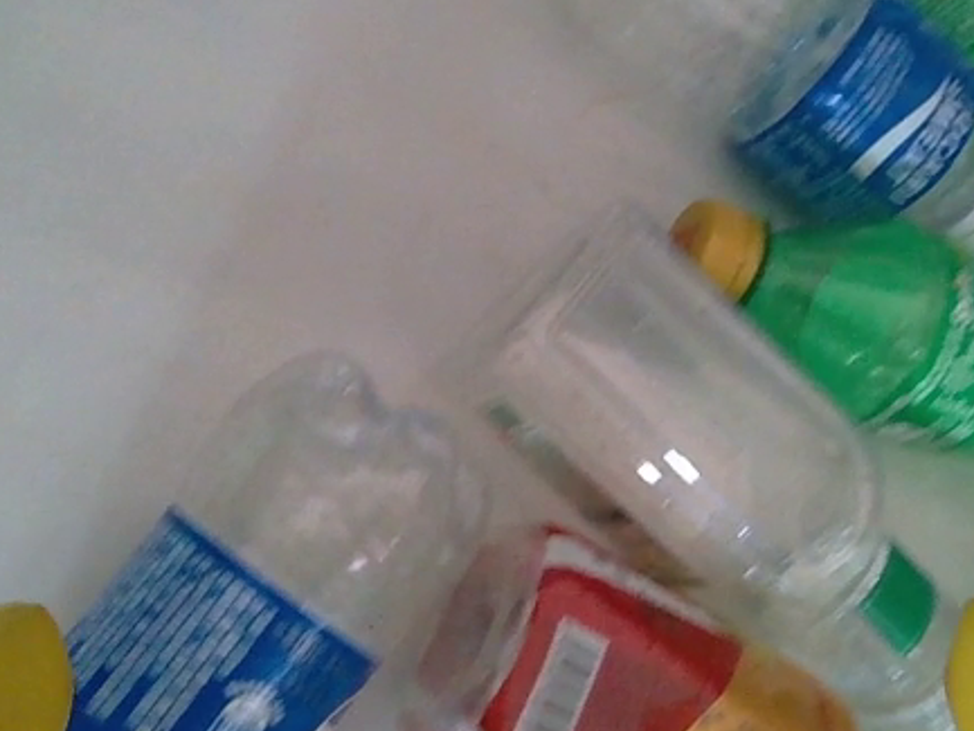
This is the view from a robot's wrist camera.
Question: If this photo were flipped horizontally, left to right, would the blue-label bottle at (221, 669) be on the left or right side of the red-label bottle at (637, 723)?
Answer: right

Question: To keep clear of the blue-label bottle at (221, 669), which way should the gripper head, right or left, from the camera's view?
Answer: right

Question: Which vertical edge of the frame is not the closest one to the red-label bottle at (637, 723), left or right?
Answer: left

